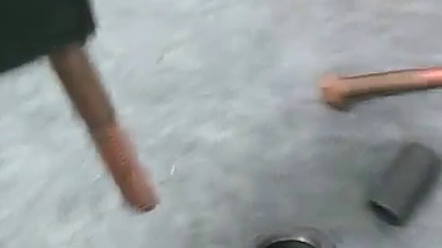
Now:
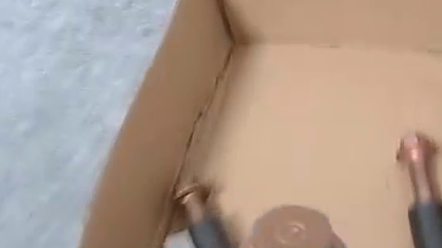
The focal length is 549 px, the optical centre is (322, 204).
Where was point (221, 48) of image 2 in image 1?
out of view
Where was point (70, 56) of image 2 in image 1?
out of view
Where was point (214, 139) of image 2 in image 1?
out of view
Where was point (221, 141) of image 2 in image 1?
out of view
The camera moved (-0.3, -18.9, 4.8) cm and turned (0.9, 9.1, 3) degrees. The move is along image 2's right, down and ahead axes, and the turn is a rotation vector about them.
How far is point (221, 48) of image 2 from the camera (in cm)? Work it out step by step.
Same point in image 1: out of view, so can't triangulate
Depth ~ 32.6 cm
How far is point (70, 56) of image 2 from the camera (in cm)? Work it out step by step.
Same point in image 1: out of view, so can't triangulate
Depth ~ 36.0 cm
